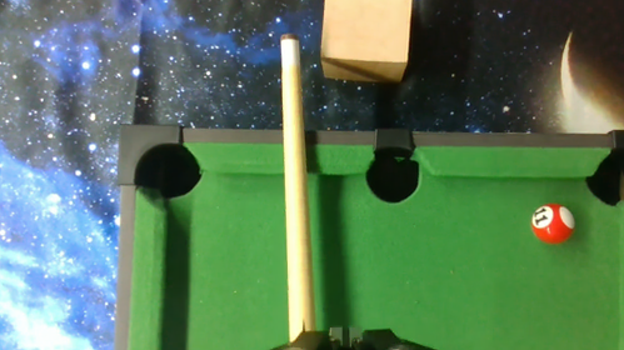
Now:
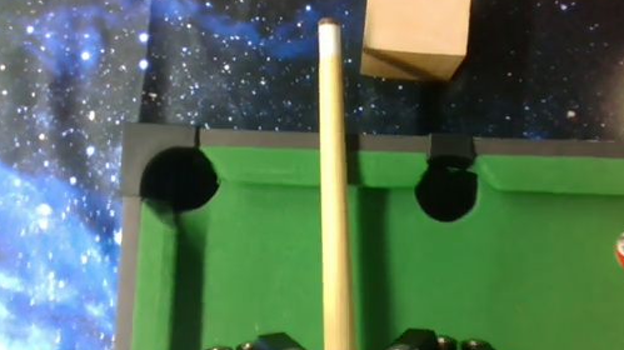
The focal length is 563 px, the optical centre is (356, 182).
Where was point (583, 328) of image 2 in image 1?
[506, 289]
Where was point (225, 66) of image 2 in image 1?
[207, 72]
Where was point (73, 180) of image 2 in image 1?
[78, 173]
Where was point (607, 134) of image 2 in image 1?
[537, 126]
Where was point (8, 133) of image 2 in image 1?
[21, 133]
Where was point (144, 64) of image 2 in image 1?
[137, 71]
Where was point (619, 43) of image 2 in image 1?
[549, 46]
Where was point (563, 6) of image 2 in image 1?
[499, 15]
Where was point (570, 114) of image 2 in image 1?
[506, 109]
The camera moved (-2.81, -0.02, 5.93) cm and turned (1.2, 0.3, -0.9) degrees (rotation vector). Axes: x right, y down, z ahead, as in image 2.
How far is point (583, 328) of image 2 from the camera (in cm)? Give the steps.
Match in image 1: (506, 289)
Lens distortion: small
Corrected for the turn = (506, 289) rotated by (-1.2, -0.3, 0.9) degrees = (502, 303)
Parallax in x = 502 - 583 = -81 px
Pixels from centre = 502 - 356 = 146 px
Depth = (focal length * move right - pixels from centre * move ahead) / parallax = (563 * (-2.81) - 146 * 5.93) / (-81) = (-1582.03 - 865.78) / (-81) = -2447.81 / (-81) = 30.2 cm
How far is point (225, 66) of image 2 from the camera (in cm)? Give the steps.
Match in image 1: (207, 72)
Lens distortion: small
Corrected for the turn = (207, 72) rotated by (-1.2, -0.3, 0.9) degrees = (206, 82)
Parallax in x = 206 - 225 = -19 px
Pixels from centre = 206 - 356 = -150 px
Depth = (focal length * move right - pixels from centre * move ahead) / parallax = (563 * (-2.81) - (-150) * 5.93) / (-19) = (-1582.03 - (-889.5)) / (-19) = -692.53 / (-19) = 36.4 cm
